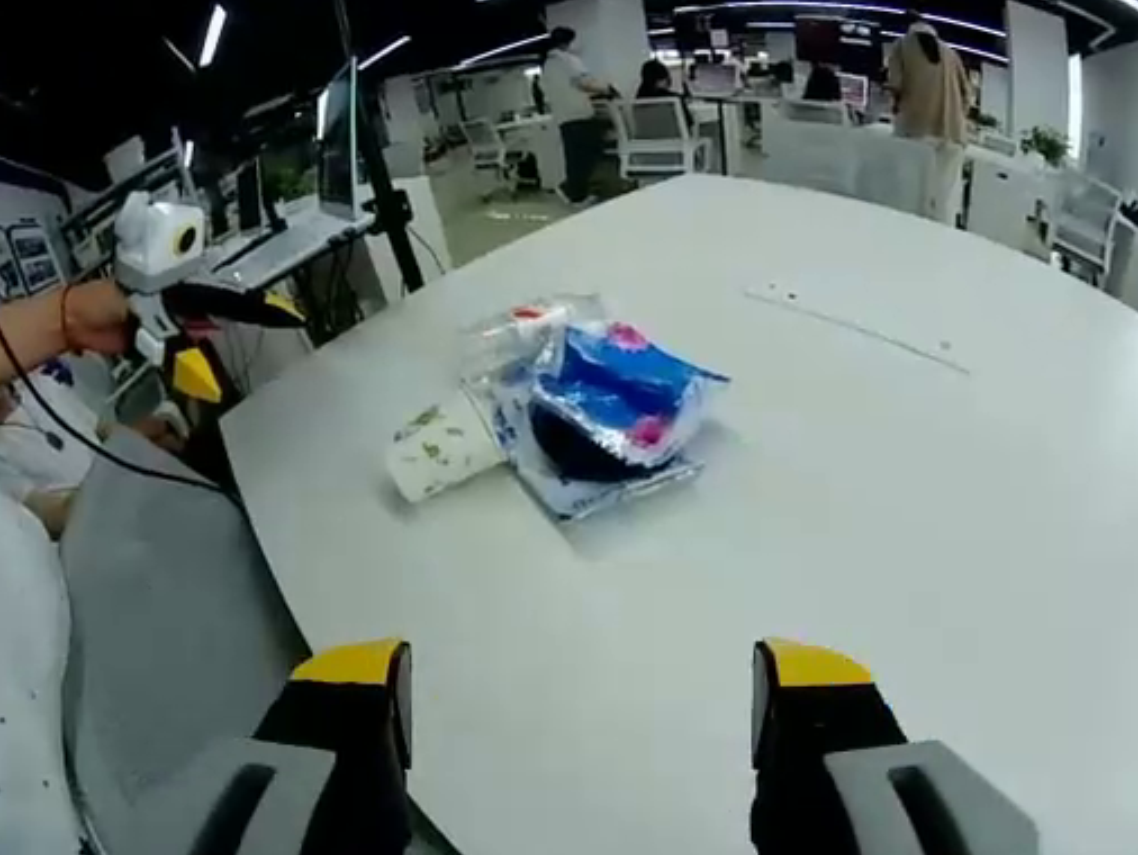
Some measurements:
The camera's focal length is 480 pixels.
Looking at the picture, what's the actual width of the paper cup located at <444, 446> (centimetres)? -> roughly 5.7 centimetres
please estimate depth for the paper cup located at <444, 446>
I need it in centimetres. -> Close to 33.3 centimetres.
